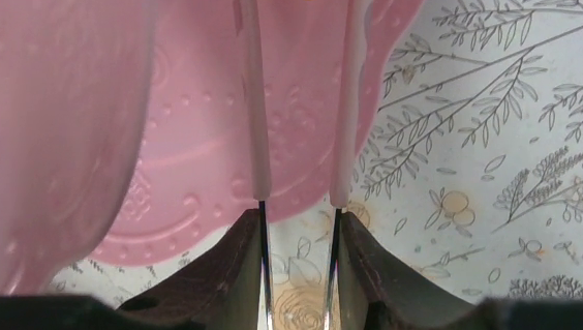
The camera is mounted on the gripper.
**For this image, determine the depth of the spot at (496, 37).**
15.6 cm, roughly.

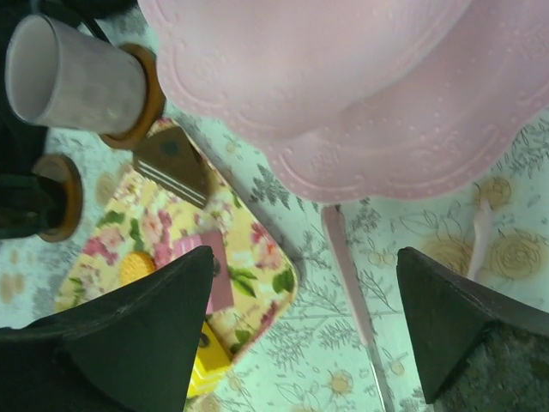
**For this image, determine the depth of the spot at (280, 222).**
30.2 cm, roughly.

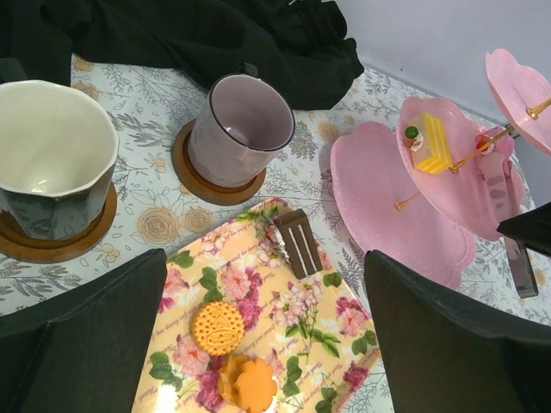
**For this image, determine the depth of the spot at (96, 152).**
27.0 cm, roughly.

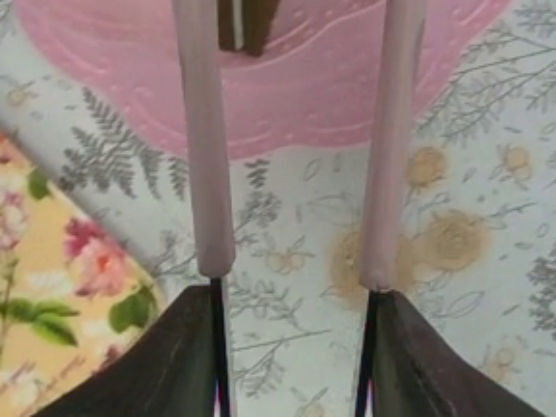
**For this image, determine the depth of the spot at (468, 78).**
40.9 cm, roughly.

